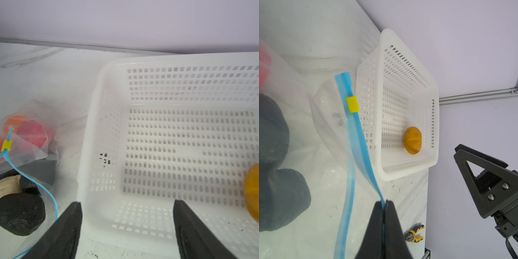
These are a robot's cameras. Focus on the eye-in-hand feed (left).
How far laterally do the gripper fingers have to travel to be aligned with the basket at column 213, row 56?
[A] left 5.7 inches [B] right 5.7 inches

B

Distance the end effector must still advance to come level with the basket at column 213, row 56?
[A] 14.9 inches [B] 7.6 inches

B

